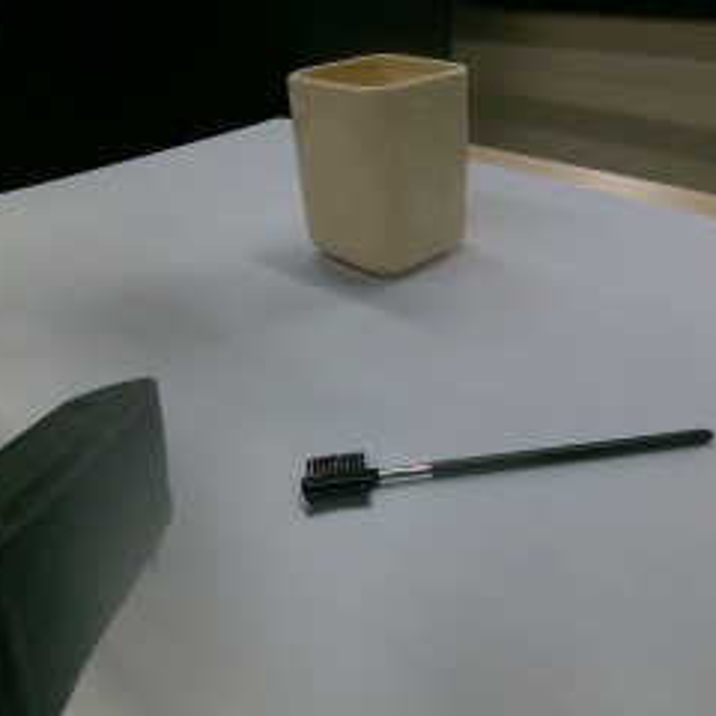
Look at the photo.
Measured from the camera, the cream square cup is 329 mm away.
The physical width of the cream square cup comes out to 98 mm.
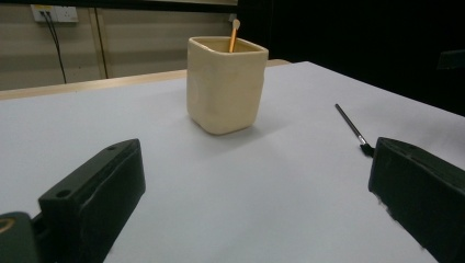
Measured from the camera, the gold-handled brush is 330 mm away.
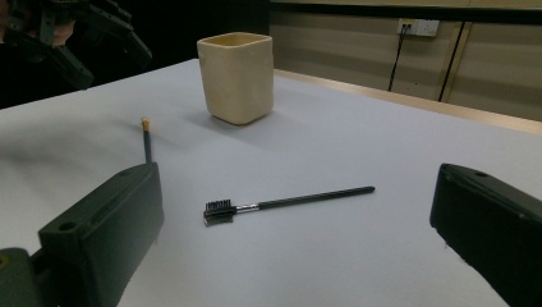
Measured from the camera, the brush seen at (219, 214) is 246 mm away.
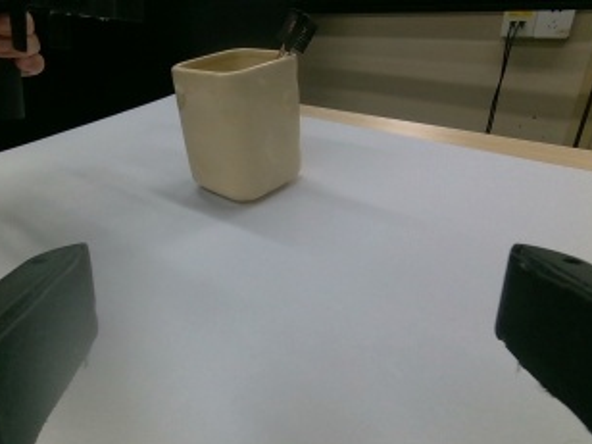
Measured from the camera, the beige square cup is 300 mm away.
